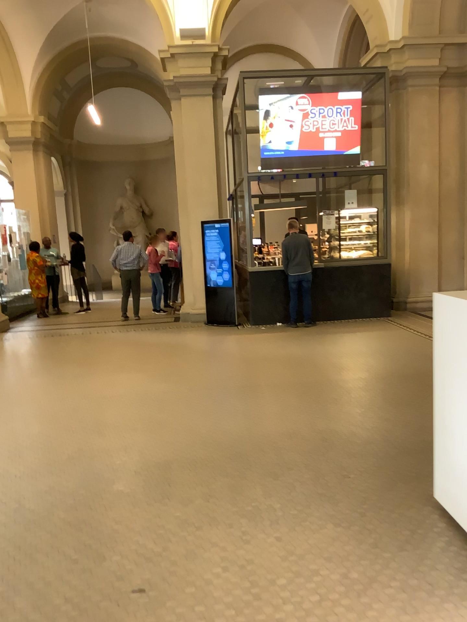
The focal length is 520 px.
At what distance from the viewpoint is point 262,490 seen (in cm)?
303

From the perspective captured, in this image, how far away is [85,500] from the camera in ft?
9.90

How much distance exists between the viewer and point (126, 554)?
2482 mm

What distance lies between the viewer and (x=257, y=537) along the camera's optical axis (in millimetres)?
2572

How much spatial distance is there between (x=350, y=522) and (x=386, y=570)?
0.40m

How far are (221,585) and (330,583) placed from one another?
1.54 feet

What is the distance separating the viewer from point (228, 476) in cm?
323

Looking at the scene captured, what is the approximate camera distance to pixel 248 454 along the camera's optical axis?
3.54 m

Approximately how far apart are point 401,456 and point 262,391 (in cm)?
175

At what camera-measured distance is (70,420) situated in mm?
4371

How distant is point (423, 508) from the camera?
9.10 feet

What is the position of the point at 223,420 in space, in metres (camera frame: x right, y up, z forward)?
(-0.09, -0.90, 4.21)

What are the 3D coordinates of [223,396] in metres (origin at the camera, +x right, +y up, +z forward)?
(-0.10, -0.81, 4.83)

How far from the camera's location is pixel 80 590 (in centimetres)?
224

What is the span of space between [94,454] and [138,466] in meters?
0.43

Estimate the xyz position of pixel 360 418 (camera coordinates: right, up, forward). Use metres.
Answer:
(1.00, -0.86, 4.11)
